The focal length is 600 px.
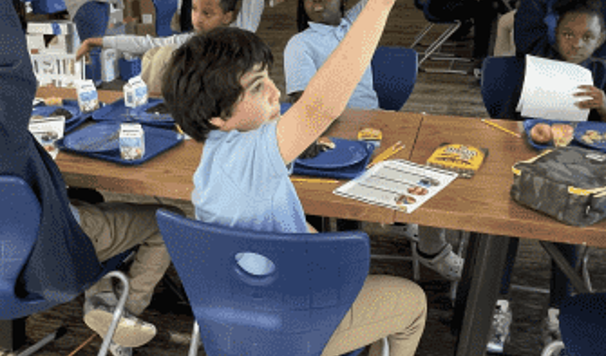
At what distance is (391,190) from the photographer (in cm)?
163

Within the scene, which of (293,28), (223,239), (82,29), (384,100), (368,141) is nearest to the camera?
(223,239)

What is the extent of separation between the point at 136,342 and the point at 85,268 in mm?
468

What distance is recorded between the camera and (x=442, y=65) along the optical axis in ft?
19.6

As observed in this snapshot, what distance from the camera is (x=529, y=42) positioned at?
109 inches

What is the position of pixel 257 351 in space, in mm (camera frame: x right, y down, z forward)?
(-93, 358, 1288)

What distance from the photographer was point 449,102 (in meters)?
4.97

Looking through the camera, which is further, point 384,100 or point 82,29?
point 82,29

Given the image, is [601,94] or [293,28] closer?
[601,94]

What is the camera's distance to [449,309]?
2.50 m

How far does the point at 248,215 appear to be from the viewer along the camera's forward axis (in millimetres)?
1292

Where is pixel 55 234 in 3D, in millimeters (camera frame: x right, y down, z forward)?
(-661, 147, 1645)

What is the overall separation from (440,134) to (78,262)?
47.6 inches

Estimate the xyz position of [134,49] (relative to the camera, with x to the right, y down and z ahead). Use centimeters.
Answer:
(-81, -62, 290)

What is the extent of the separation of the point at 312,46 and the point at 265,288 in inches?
62.1

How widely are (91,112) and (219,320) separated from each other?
1.33m

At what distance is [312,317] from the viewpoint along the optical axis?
1.24 m

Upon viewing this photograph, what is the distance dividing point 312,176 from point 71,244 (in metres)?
0.70

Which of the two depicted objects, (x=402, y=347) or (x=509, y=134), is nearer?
(x=402, y=347)

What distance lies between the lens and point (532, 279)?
2718 millimetres

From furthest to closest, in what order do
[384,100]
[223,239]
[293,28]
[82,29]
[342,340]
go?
1. [293,28]
2. [82,29]
3. [384,100]
4. [342,340]
5. [223,239]

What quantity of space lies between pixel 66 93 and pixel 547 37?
213 cm

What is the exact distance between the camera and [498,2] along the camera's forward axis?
19.1 ft
